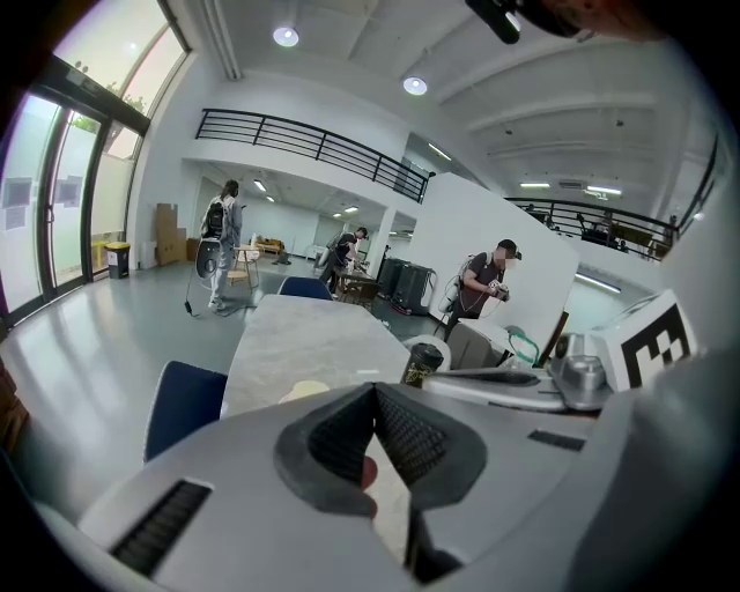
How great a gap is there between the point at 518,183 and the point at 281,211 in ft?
32.048

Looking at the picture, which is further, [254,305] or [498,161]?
[498,161]

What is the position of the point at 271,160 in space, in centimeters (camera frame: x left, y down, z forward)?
(216.3, -297.2, 291.4)

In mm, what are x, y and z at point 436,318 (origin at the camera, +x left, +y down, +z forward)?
(-1404, 468, 3597)

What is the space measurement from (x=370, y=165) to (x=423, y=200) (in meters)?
1.632

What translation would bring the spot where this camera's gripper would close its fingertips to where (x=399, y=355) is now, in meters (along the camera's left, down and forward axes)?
(-0.113, 0.197, 0.606)

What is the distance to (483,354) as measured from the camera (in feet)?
3.437

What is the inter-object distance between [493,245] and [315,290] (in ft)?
9.799

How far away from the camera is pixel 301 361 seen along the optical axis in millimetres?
516

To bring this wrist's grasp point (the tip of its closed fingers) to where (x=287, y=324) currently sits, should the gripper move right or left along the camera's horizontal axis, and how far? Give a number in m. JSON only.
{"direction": "left", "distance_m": 0.360}

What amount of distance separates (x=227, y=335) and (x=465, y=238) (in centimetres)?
401.8

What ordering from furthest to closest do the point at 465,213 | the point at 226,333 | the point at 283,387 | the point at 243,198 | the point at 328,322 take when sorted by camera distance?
the point at 243,198 > the point at 465,213 > the point at 226,333 > the point at 328,322 > the point at 283,387

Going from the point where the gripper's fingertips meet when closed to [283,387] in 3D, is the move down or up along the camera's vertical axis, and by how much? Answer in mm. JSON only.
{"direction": "down", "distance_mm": 183}

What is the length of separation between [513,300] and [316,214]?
278.28 inches

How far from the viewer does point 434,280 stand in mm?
3559

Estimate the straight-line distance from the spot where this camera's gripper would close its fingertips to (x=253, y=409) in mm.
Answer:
387

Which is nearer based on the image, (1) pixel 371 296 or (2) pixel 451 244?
(1) pixel 371 296

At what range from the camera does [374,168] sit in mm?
3819

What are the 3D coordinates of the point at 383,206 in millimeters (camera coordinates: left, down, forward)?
(-320, -2340, 4213)

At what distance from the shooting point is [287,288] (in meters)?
1.017

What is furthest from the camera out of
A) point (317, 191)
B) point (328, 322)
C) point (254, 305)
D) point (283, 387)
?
point (317, 191)

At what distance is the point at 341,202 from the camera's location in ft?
16.568

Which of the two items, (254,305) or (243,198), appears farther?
(243,198)

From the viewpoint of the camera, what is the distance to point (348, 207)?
5.331 m

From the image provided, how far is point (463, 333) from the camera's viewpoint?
1205 millimetres

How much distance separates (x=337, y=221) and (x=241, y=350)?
7325 mm

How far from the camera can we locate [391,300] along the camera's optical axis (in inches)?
151.85
